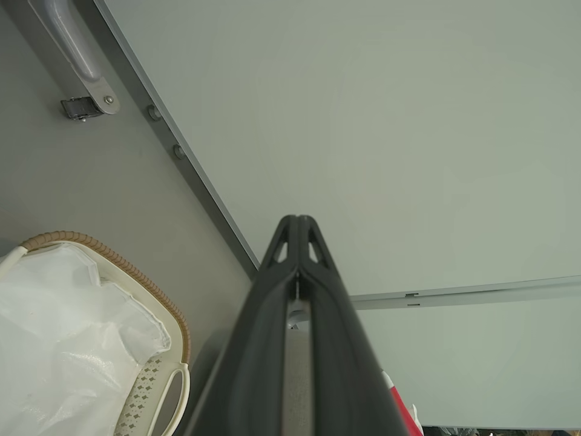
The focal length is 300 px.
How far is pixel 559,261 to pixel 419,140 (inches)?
17.7
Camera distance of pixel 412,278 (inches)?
30.5
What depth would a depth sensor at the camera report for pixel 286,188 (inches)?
26.3
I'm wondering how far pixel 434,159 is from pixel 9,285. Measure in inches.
26.3
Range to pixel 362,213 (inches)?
26.5
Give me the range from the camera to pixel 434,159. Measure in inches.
22.0
